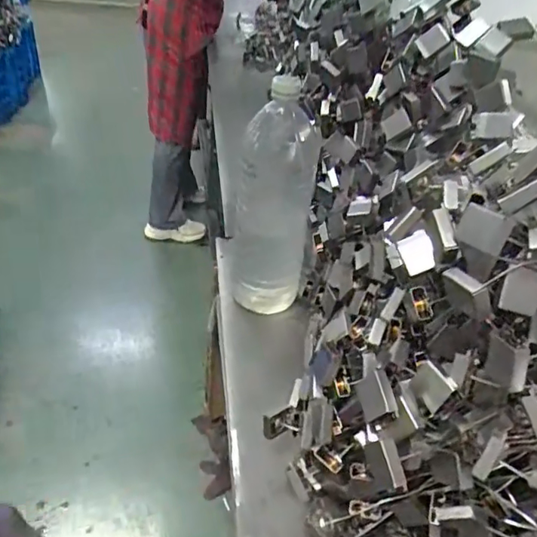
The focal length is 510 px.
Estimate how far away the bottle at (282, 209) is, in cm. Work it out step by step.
Edges: (292, 75), (256, 313)
True size: about 32.0 cm
Apparent size = sqrt((292 - 256)^2 + (313 - 75)^2) = 241 px
Depth = focal length * true size / apparent size = 510 * 32.0 / 241 = 67.7 cm
